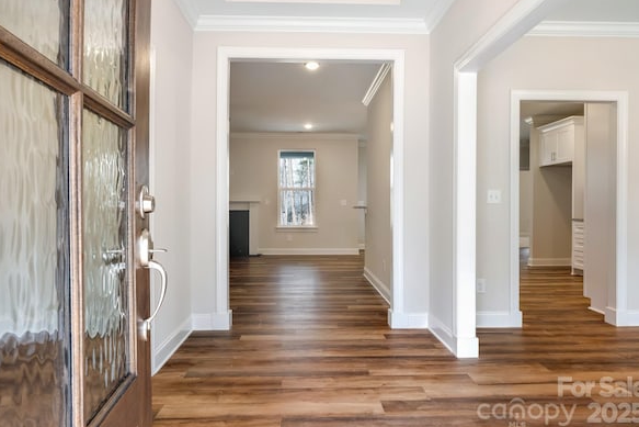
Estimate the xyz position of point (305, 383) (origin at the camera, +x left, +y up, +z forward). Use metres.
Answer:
(0.08, -0.96, 2.23)

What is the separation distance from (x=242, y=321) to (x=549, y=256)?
557 cm

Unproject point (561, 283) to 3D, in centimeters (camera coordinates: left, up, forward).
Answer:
(-320, -93, 520)

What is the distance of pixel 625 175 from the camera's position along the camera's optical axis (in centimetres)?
332

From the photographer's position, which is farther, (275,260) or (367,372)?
(275,260)

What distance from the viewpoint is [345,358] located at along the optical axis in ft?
8.52

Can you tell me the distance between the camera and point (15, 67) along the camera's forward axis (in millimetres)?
505

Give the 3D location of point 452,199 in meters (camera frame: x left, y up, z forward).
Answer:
(-0.92, 0.10, 2.71)

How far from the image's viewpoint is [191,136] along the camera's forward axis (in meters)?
3.10

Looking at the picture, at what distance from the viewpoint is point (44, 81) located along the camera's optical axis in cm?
56

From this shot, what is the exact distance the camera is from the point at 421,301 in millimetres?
3220

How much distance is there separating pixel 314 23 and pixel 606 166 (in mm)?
3029

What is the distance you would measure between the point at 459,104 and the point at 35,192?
8.29 ft

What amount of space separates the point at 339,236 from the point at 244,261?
7.20 ft

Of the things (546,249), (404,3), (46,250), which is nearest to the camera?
(46,250)

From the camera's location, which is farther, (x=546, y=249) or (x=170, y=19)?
(x=546, y=249)

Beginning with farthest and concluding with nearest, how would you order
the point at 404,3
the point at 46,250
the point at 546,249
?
the point at 546,249, the point at 404,3, the point at 46,250

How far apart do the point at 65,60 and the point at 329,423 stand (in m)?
1.77

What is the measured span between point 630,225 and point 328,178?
5728 mm

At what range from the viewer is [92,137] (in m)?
0.72

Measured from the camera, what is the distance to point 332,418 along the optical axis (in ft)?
6.12

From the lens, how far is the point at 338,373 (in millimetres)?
2354

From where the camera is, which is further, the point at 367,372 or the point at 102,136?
the point at 367,372
